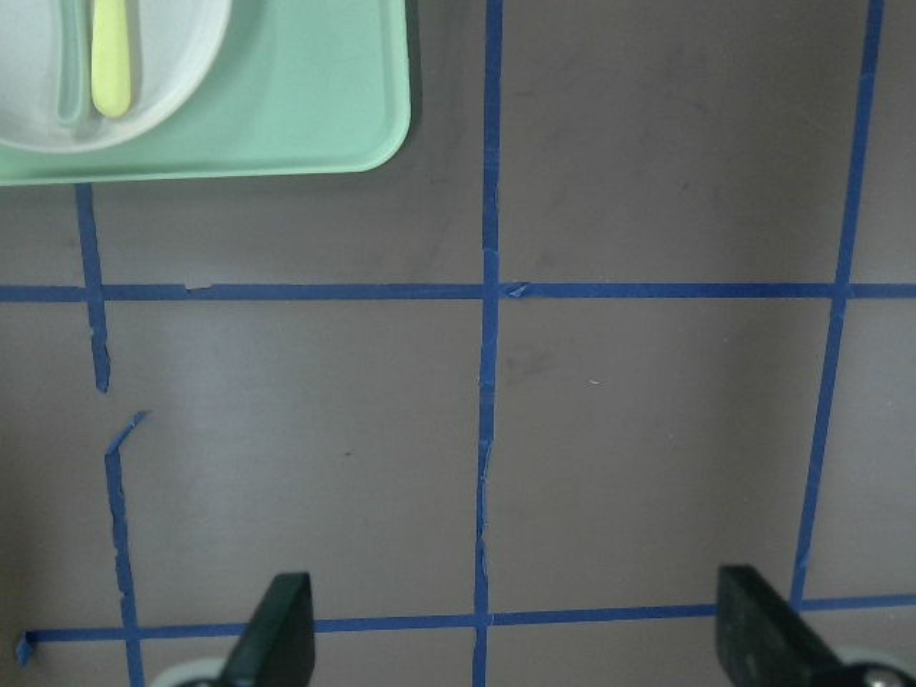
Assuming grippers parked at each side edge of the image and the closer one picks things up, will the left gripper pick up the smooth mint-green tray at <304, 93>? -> yes
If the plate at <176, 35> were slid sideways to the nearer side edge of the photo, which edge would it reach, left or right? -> left
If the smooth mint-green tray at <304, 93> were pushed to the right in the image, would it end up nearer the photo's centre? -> yes
